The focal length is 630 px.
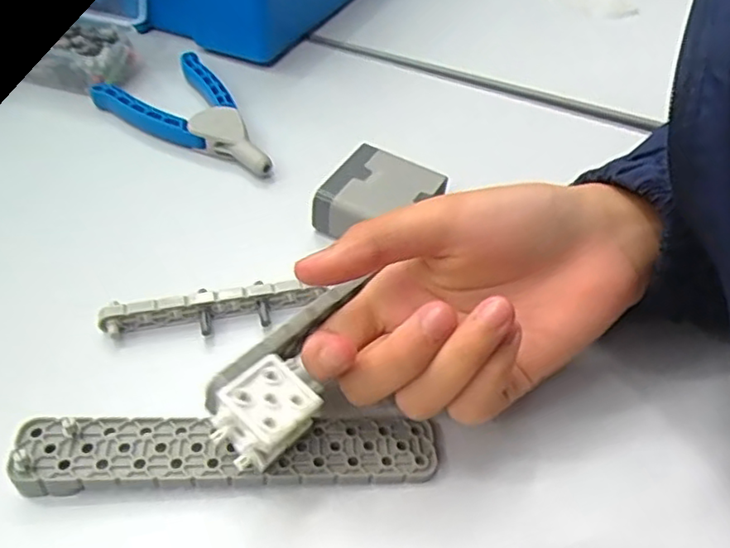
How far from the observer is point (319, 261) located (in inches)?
8.92

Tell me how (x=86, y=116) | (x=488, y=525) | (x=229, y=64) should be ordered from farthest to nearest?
(x=229, y=64) > (x=86, y=116) > (x=488, y=525)

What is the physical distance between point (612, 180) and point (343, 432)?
147mm

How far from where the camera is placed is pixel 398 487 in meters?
0.23

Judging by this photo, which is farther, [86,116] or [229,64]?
[229,64]

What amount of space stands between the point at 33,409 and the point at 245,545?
39.9cm

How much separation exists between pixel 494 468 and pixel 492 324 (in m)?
0.07

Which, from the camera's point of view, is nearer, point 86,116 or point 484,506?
point 484,506

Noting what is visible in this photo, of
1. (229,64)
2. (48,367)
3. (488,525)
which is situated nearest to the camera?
(488,525)

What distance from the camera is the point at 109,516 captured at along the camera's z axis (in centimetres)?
22.4

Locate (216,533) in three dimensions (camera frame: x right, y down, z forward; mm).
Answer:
(-52, 91, 222)

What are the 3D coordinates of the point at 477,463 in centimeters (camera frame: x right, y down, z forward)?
(4.3, 7.3, 24.3)

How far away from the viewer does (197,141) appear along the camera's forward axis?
362 millimetres

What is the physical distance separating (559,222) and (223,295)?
143mm

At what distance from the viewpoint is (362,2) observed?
20.23 inches

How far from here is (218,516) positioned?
0.740ft

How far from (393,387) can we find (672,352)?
0.14 m

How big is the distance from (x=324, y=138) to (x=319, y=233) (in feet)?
0.55

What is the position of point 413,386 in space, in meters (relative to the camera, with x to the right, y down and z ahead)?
(0.017, 0.038, 0.218)

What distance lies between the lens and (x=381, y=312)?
25.1 centimetres

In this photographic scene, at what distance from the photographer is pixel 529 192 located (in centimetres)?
23.9

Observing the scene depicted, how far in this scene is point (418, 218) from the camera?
0.765 feet
